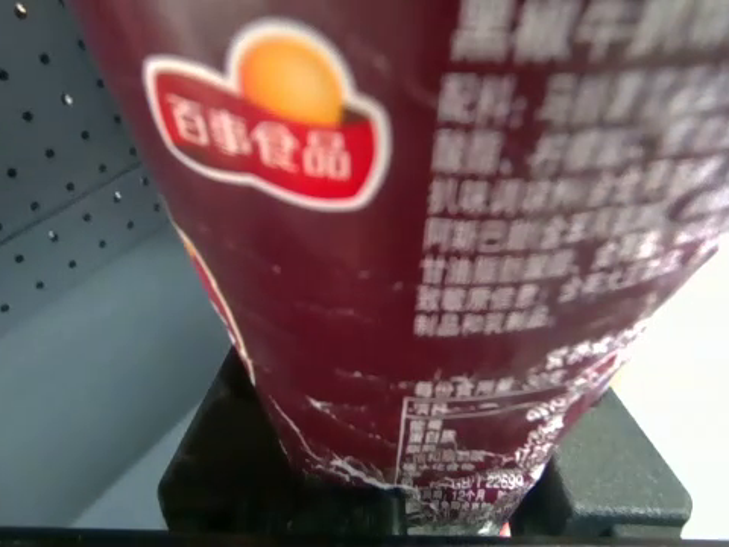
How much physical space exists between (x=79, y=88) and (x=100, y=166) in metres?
0.053

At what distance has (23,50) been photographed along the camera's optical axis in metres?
0.274

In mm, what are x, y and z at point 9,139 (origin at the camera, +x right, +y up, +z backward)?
(-208, 79, -284)

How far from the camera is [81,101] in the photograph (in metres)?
0.308

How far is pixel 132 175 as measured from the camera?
355 mm

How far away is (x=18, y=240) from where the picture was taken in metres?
0.308

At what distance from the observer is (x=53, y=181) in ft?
1.027

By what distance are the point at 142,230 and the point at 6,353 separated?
0.401 ft

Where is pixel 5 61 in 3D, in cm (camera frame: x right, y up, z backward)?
(-19.9, 11.7, -26.9)

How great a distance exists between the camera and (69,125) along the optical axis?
1.010 ft

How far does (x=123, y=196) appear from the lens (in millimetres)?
356

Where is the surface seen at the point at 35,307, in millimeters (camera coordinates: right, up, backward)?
(-223, -23, -329)

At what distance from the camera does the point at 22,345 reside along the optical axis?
32.5 centimetres

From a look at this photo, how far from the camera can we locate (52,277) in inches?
13.09
